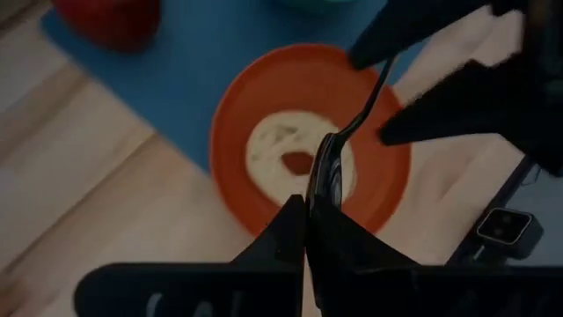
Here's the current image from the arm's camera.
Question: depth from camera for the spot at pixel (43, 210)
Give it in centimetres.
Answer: about 23.5 cm

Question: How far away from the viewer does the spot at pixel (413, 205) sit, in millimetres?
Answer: about 335 mm

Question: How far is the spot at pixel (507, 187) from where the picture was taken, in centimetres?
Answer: about 37.4 cm

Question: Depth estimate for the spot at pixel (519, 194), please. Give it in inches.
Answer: about 14.9 in

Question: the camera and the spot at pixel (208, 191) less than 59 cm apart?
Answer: yes

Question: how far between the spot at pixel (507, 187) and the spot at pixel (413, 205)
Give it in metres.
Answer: about 0.149 m

